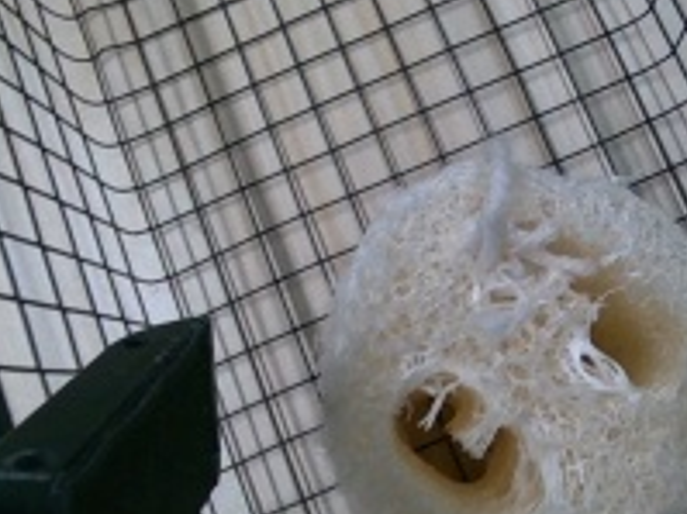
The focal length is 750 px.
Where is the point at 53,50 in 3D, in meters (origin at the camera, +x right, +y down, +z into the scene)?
(-0.078, -0.056, 0.220)

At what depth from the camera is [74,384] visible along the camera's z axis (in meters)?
0.081

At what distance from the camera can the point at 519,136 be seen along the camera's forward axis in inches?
7.56

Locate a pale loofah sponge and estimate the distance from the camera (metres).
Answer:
[529,374], 0.103 metres

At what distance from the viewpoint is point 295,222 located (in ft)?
0.654

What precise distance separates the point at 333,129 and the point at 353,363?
0.362ft

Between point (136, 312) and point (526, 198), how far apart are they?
5.20 inches

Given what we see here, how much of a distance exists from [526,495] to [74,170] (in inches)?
5.84

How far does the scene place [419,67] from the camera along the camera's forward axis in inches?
7.88

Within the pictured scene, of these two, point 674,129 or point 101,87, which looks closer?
point 674,129

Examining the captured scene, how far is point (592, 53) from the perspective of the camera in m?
0.192

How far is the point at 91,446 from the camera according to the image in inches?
2.71

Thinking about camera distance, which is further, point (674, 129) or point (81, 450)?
point (674, 129)

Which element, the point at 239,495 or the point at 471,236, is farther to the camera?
the point at 239,495

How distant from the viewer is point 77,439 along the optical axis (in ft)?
0.228

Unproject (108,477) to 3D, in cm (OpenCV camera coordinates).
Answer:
(-2.1, 2.0, 7.0)

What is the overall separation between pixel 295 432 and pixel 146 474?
115 mm

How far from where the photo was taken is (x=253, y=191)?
7.99 inches
